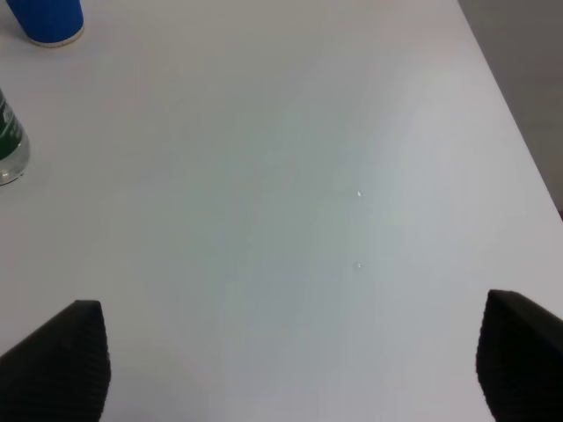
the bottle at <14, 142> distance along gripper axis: 31.1 centimetres.
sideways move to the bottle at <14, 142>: Left: 21.1 centimetres.
